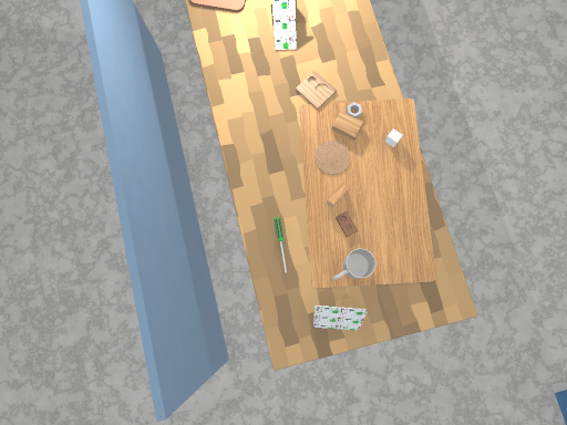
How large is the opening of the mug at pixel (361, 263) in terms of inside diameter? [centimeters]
6.9
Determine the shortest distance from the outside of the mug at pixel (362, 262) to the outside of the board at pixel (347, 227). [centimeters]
4.6
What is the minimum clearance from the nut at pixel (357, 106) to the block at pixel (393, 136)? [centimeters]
9.9
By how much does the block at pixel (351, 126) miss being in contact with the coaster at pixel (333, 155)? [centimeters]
2.2
